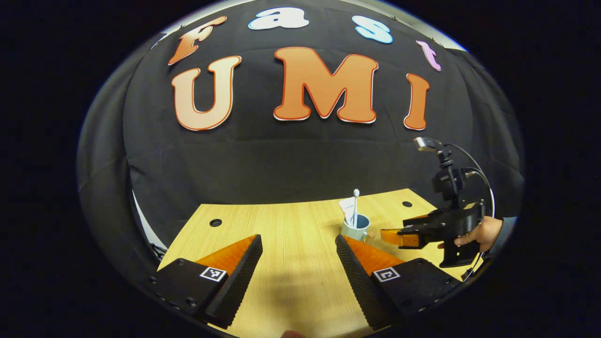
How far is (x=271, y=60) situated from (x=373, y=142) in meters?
0.525

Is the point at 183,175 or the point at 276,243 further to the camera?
the point at 183,175

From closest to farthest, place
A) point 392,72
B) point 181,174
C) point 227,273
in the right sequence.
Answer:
point 227,273
point 392,72
point 181,174

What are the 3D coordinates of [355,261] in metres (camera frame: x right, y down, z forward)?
(0.042, 0.078, 0.089)

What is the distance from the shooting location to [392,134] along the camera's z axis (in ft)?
1.730

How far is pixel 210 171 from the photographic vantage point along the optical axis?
55.7cm

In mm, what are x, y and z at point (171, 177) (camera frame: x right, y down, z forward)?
(-643, 34, 548)

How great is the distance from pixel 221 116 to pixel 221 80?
0.518ft

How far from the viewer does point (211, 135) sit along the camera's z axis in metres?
0.483

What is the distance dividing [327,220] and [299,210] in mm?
130

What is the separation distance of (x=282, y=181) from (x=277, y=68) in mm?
487

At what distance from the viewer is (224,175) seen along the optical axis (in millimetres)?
572

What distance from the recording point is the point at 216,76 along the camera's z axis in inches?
14.52

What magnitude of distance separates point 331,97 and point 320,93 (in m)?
0.039

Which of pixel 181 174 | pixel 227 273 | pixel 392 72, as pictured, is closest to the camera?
pixel 227 273

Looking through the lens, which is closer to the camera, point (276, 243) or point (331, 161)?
point (276, 243)

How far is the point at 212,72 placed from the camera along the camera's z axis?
361 millimetres

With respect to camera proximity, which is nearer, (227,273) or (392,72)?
(227,273)

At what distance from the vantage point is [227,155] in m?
0.530

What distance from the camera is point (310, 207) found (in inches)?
24.30

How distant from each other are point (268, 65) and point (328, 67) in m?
0.203

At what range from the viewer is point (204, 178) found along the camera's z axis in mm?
572

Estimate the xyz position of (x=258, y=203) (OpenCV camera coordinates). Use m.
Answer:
(-0.187, 0.167, 0.651)
